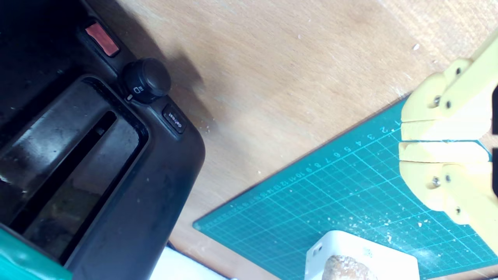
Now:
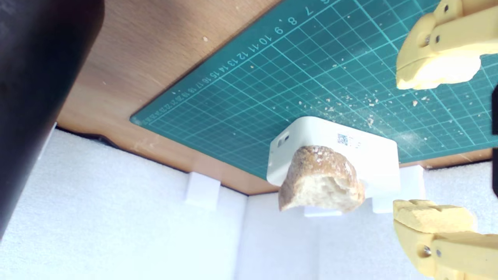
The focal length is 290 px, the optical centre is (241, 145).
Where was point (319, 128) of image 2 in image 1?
[346, 241]
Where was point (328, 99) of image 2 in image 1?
[351, 217]
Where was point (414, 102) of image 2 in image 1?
[419, 224]
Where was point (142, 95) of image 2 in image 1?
[207, 206]
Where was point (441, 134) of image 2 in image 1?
[451, 251]
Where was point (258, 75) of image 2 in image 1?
[295, 196]
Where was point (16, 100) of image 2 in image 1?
[164, 211]
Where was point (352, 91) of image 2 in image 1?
[368, 212]
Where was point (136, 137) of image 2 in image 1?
[193, 240]
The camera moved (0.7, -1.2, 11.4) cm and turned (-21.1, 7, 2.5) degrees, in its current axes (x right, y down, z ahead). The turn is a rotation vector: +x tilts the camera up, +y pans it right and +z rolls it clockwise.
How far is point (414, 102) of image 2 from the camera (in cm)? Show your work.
Match in image 1: (419, 224)
Lens distortion: small
With the camera's turn undone = (419, 224) rotated by (21.1, -7, -2.5) degrees = (370, 107)
Shift in x = 370 - 414 = -44 px
Pixels from centre = 370 - 241 = 129 px
Depth = (focal length * move right - pixels from centre * move ahead) / shift = (290 * 0.7 - 129 * 11.4) / (-44) = (203 - 1470.6) / (-44) = -1267.6 / (-44) = 28.8 cm
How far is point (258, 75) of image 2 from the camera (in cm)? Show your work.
Match in image 1: (295, 196)
Lens distortion: small
With the camera's turn undone = (295, 196) rotated by (21.1, -7, -2.5) degrees = (259, 86)
Shift in y = 86 - 75 = 11 px
Pixels from centre = 86 - 145 = -59 px
Depth = (focal length * move down - pixels from centre * move ahead) / shift = (290 * (-1.2) - (-59) * 11.4) / 11 = (-348 - (-672.6)) / 11 = 324.6 / 11 = 29.5 cm
